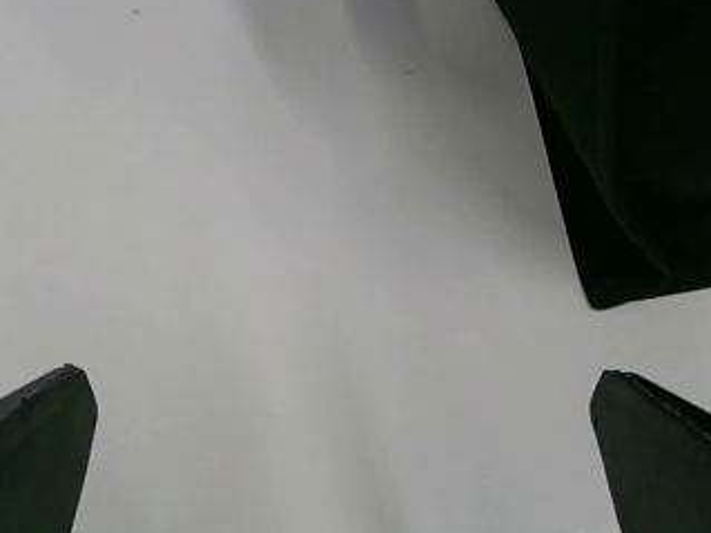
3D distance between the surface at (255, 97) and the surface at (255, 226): 0.08 meters.
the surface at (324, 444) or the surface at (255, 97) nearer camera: The surface at (324, 444).
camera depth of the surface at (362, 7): 0.47 meters.
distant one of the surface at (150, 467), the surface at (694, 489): The surface at (150, 467).
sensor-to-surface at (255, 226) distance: 0.42 meters.
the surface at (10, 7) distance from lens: 0.50 meters.
